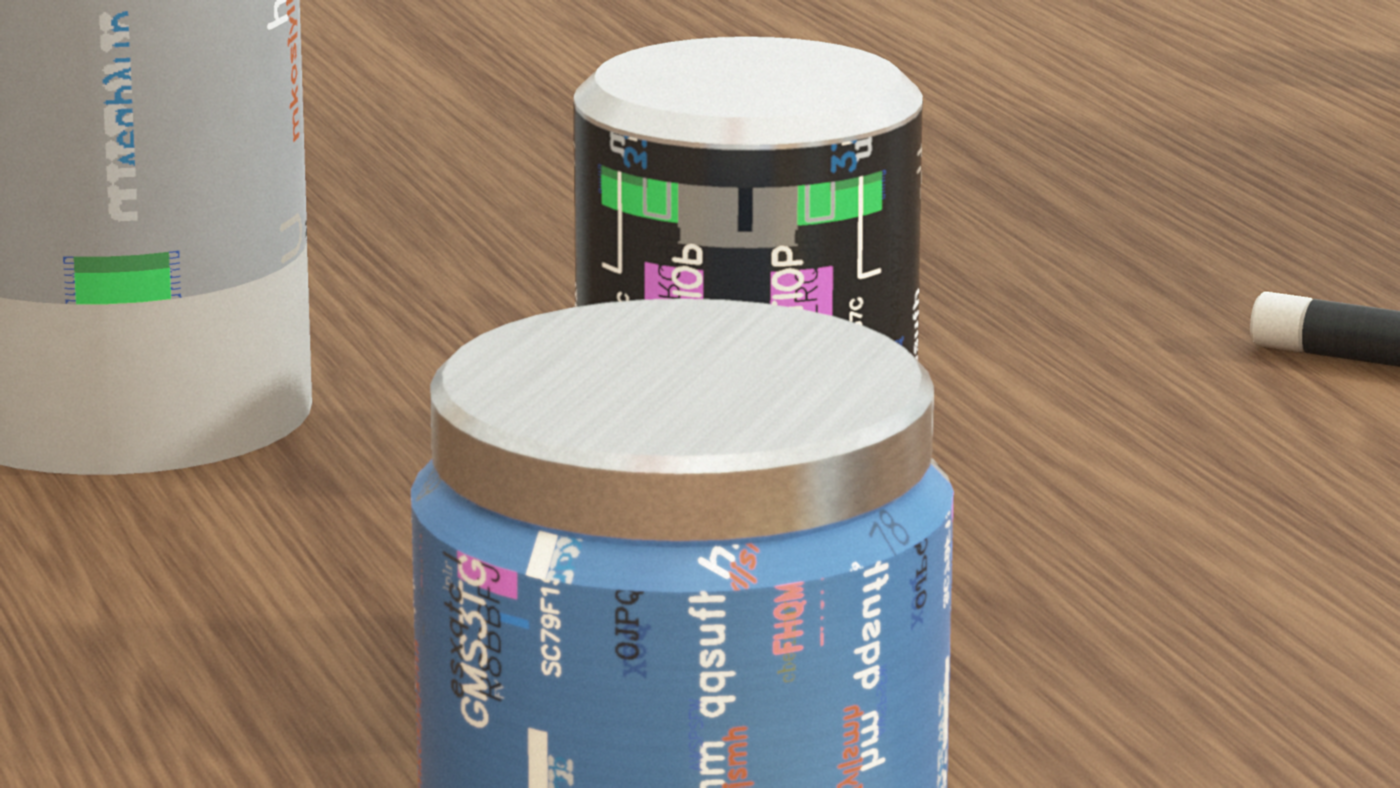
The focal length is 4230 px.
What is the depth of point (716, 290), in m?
0.778
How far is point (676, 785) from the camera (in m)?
0.653
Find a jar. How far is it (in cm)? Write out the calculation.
Position in the image: (682, 555)
Edge pixels: (412, 543), (951, 543)
Size in pixels = 951 − 412 = 539 px
Physical size ≈ 8.6 cm
Distance = focal length × physical size / size in pixels = 4230 × 8.6 / 539 = 67.5 cm
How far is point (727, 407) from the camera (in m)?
0.662
